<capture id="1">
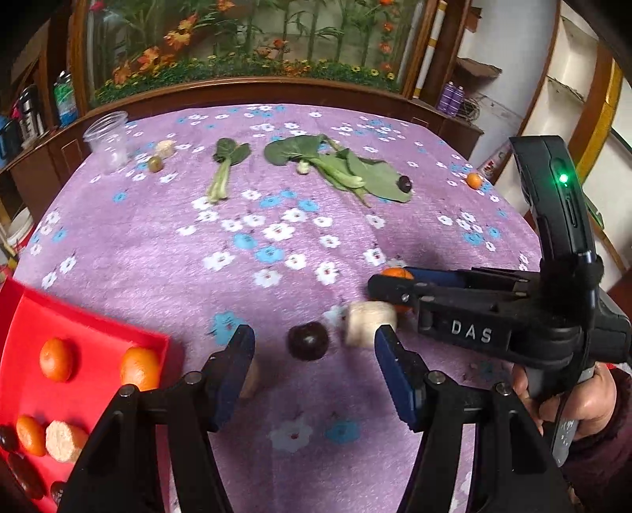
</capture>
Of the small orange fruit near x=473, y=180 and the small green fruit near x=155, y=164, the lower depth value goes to the small green fruit.
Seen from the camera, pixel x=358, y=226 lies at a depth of 241 mm.
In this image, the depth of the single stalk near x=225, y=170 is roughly 270 mm.
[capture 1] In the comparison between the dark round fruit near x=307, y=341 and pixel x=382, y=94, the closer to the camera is the dark round fruit near x=307, y=341.
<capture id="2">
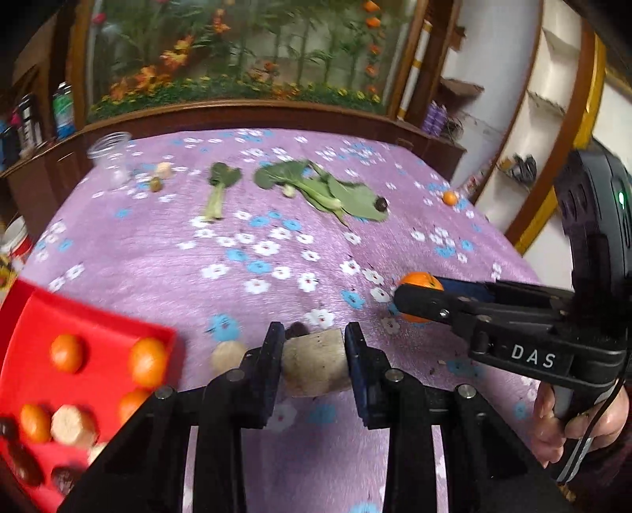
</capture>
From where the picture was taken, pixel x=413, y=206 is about 404 mm away.
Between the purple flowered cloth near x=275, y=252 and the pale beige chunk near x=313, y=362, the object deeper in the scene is the purple flowered cloth.
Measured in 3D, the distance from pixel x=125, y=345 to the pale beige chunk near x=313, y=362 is 165 mm.
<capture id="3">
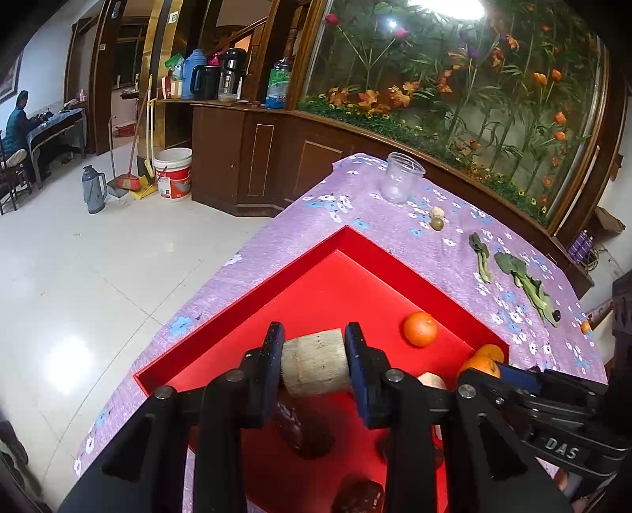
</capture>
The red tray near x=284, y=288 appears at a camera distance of 208 mm.
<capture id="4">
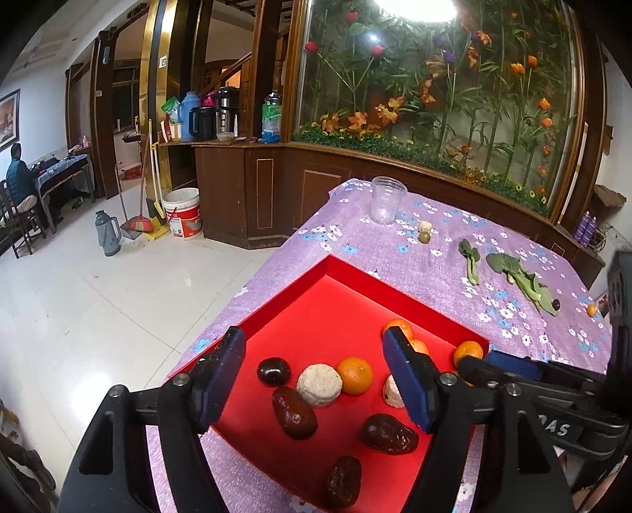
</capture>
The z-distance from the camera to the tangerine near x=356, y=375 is 187 mm.
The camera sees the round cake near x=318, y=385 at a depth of 173 mm.
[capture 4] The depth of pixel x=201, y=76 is 1380 mm.
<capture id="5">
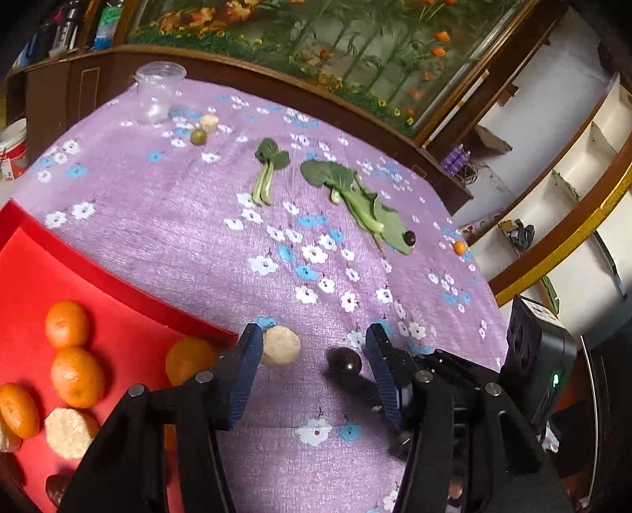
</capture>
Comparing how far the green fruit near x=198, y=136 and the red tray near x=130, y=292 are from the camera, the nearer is the red tray.
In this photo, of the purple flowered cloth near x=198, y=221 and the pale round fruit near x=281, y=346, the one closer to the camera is the pale round fruit.
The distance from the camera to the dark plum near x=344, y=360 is 179 mm.
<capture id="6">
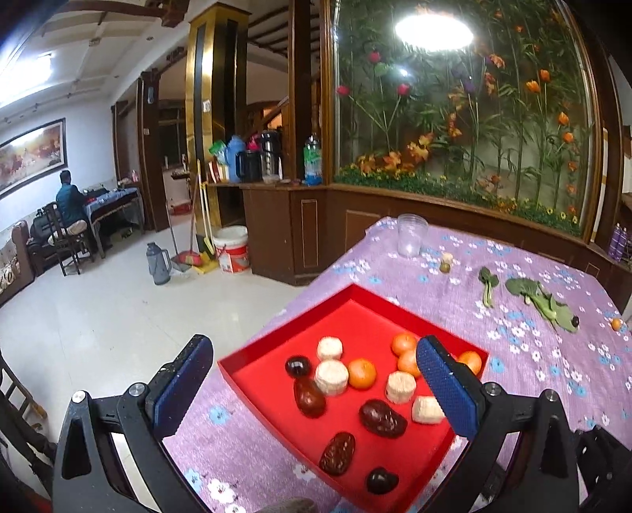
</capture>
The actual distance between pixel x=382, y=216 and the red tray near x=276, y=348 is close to 1278 mm.
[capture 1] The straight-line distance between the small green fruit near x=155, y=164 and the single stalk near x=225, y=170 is 111 mm.
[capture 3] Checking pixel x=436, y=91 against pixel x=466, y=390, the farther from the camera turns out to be pixel x=436, y=91.
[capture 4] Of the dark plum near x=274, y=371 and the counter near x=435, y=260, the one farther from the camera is the counter.
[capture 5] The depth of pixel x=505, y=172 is 1233 mm.
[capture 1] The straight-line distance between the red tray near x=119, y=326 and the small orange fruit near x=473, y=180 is 544 mm.
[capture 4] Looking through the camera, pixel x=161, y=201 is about 1657 mm away.
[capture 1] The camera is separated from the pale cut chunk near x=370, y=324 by 145 mm.
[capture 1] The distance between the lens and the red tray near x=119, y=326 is 112 mm.
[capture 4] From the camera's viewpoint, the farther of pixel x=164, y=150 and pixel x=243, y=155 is pixel x=164, y=150.
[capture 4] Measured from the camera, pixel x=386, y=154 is 1230 mm away.
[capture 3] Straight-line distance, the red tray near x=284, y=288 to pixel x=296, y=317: 29 mm.
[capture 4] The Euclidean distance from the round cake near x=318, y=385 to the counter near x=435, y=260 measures 330 mm.
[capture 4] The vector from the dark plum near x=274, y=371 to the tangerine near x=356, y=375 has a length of 69 mm.
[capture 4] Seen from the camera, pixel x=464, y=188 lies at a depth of 1113 mm.
